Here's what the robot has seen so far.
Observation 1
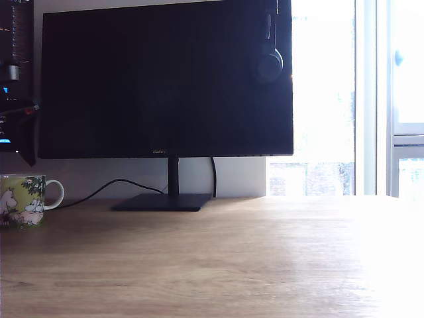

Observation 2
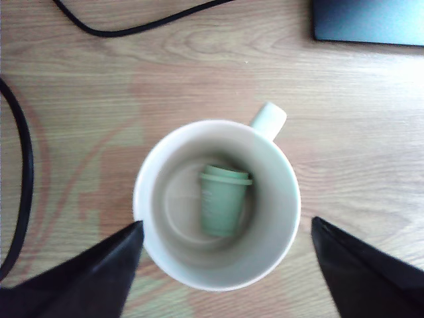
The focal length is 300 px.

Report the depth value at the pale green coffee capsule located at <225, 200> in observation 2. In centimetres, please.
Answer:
roughly 19.8 cm
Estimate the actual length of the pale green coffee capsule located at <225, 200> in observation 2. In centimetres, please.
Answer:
roughly 4.8 cm
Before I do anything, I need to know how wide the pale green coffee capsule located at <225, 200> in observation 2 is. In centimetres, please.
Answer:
roughly 2.9 cm
